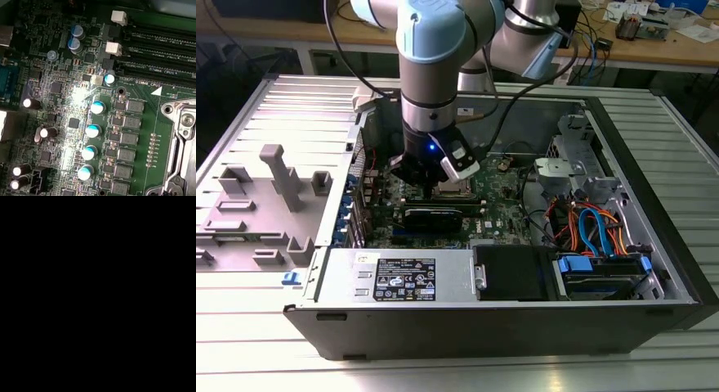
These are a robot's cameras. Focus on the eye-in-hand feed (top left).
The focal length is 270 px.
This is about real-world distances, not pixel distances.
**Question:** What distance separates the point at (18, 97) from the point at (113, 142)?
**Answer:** Approximately 2.7 inches.

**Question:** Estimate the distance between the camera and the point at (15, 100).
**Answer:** Approximately 7.3 inches.

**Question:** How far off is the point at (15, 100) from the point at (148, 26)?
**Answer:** Approximately 3.9 inches.

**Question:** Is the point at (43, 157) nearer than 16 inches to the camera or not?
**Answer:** Yes.

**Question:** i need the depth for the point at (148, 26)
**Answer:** Approximately 6.8 inches.

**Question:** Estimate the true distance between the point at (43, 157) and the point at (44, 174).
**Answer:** Approximately 0.4 inches.

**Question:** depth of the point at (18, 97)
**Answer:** Approximately 7.3 inches.

